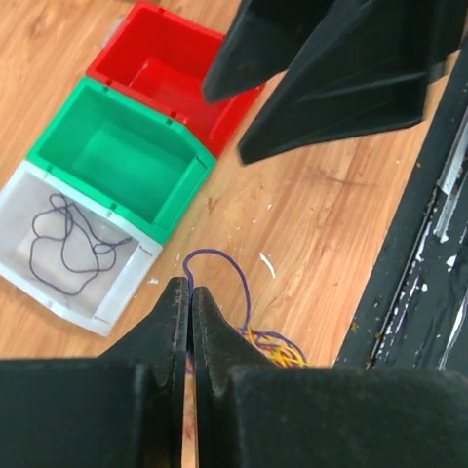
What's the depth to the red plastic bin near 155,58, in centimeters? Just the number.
57.4
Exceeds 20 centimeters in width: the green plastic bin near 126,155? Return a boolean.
false
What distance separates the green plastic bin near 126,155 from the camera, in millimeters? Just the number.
545
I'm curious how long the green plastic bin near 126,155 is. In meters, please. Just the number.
0.182
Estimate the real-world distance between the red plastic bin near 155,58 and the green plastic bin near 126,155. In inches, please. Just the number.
5.7
